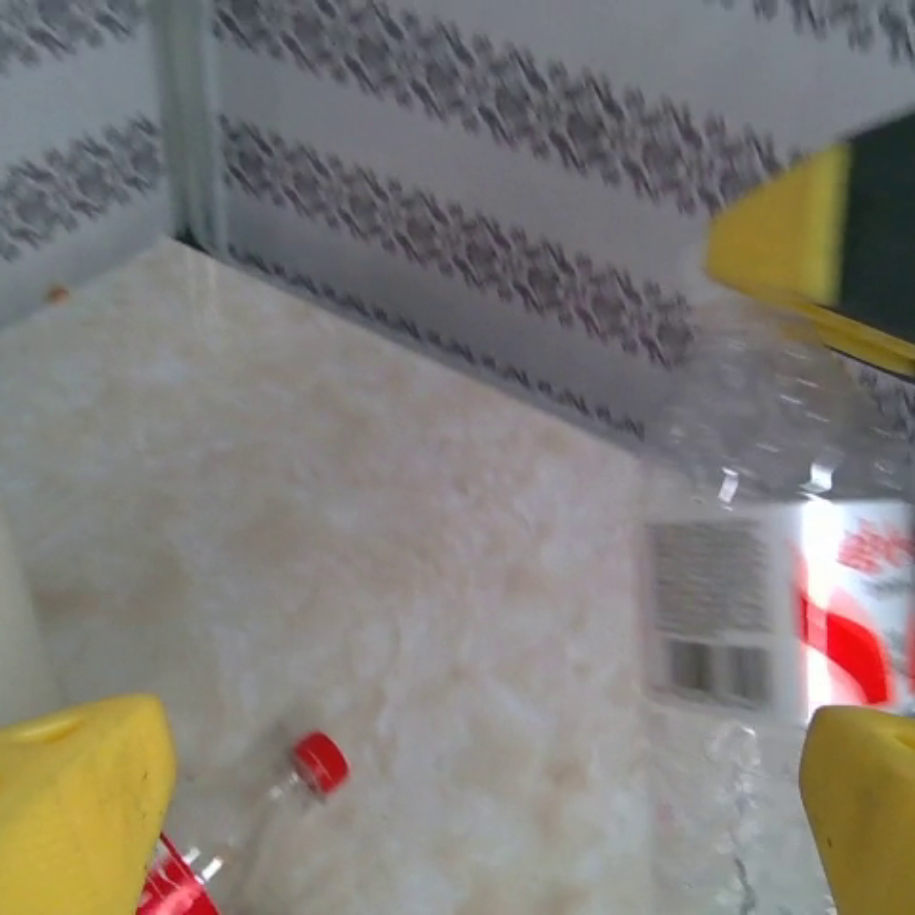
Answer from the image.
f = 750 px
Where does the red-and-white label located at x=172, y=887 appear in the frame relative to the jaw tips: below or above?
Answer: In the frame, the red-and-white label located at x=172, y=887 is below the jaw tips.
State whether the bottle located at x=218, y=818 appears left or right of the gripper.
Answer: Hmm, left.
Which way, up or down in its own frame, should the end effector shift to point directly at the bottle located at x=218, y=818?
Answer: For pointing at the bottle located at x=218, y=818, the required vertical shift in gripper coordinates is down.
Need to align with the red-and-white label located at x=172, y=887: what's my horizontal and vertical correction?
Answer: Move 0.128 metres to the left and 0.215 metres down to align with the red-and-white label located at x=172, y=887.
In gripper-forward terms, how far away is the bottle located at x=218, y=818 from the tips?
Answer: 0.190 metres from the fingertips.
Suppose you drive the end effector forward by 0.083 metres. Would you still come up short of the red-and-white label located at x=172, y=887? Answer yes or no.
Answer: Yes.
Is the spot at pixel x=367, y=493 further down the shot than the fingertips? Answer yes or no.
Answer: No.
